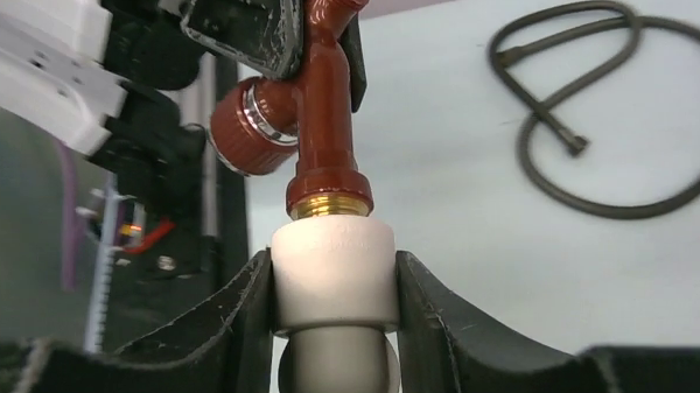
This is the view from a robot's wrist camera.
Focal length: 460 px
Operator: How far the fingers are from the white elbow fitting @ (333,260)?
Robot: 2.9 cm
